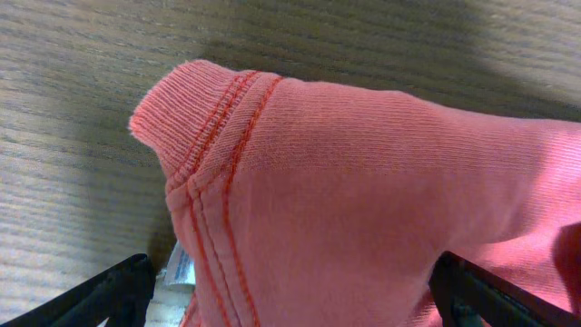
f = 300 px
To drag the ribbed collar at x=196, y=114 across to the white label at x=178, y=267, does it go up or down in the image?

down

Would a leftward move of the gripper carry it away from the ribbed collar at x=196, y=114?

no

Seen in this image, does the gripper lie right or left of the white label at x=178, y=267?

right

